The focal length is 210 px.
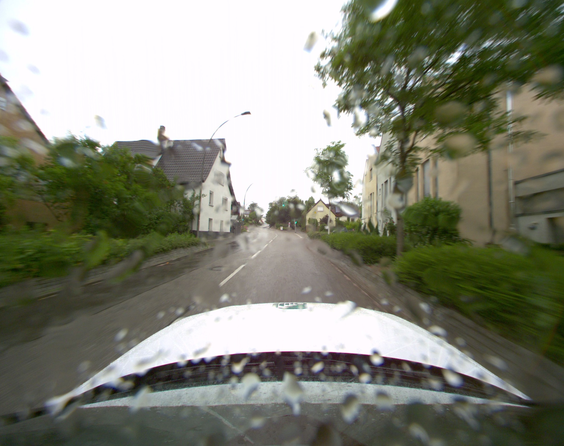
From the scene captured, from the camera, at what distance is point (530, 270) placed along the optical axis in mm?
1774

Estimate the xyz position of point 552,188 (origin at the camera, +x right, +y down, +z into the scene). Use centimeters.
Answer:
(945, -118, 722)

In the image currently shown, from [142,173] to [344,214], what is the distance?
46321 millimetres

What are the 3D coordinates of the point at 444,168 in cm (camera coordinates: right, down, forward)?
(788, -261, 1011)

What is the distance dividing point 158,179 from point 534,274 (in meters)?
16.6

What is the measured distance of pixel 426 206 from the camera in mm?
9013

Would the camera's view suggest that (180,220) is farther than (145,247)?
Yes

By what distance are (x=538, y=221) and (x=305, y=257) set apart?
28.6ft

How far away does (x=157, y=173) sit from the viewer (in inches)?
585

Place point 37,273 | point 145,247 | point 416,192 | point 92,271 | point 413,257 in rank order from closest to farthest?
1. point 413,257
2. point 37,273
3. point 92,271
4. point 145,247
5. point 416,192

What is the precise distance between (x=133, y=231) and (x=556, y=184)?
18.2 metres

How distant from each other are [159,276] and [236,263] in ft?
11.4

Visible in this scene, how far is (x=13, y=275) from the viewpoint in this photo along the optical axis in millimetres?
4483

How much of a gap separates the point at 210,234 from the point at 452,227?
653 inches

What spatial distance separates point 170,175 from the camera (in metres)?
17.6

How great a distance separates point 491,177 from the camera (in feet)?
28.9

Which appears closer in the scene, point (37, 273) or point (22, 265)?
point (22, 265)

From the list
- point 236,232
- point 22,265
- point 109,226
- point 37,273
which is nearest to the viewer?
point 22,265

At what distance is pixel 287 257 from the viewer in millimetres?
9672

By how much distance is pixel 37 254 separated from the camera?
499 centimetres

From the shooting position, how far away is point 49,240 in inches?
204

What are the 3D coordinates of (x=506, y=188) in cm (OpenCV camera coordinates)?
(952, -142, 877)

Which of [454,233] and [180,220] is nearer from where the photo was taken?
[454,233]
